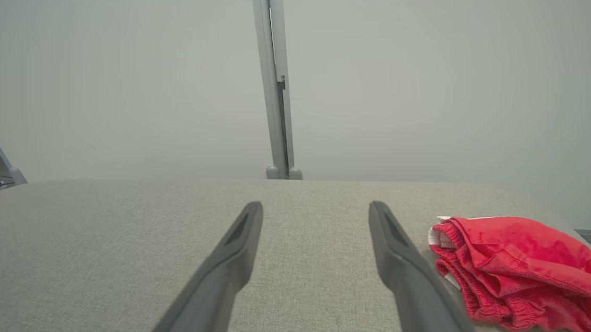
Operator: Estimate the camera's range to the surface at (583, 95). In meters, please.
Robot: 0.583 meters from the camera.
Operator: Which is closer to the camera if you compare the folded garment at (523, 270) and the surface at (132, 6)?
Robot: Pretty sure it's the folded garment at (523, 270).
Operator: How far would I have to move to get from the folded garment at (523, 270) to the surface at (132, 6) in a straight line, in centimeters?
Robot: approx 90.2 centimeters
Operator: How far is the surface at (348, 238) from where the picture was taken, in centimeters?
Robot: Depth: 32.0 centimeters.
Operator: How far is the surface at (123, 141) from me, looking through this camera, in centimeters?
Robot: It's about 86.5 centimeters away.
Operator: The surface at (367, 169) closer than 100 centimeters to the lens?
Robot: yes
